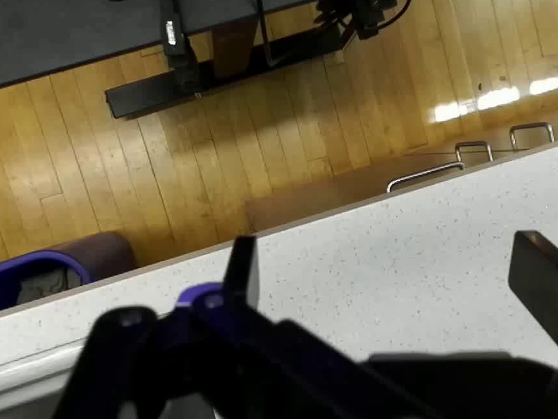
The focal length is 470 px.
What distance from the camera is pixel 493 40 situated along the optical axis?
4.400ft

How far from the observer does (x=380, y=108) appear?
1324mm

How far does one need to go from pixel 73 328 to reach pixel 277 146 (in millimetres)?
932

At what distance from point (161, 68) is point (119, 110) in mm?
164

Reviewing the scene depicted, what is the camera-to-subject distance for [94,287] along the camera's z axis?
1.397 ft

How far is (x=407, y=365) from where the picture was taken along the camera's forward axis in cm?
9.6

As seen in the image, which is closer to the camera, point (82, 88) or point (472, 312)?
point (472, 312)

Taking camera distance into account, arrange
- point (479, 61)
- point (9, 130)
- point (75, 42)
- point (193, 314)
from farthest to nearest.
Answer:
point (479, 61) > point (9, 130) > point (75, 42) > point (193, 314)

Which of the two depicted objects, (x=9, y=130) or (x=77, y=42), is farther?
(x=9, y=130)

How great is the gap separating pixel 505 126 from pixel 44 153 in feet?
4.190

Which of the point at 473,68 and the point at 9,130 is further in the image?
the point at 473,68

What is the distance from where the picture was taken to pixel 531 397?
85mm

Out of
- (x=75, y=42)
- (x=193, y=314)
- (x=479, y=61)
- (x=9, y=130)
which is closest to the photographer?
(x=193, y=314)

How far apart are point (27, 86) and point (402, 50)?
3.267ft

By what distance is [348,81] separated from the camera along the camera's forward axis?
130.6 centimetres

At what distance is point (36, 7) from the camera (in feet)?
1.422

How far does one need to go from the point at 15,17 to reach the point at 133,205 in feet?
2.820

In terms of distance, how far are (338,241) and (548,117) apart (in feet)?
3.919

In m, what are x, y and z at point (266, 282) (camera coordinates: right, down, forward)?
(-0.012, 0.068, 0.440)

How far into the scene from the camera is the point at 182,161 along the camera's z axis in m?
1.268

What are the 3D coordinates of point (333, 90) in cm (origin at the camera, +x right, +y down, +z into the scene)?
(15.2, -33.1, 130.2)

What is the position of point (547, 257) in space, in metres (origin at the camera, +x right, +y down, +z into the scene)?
(0.078, 0.014, 0.136)

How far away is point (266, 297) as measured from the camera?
0.441 meters
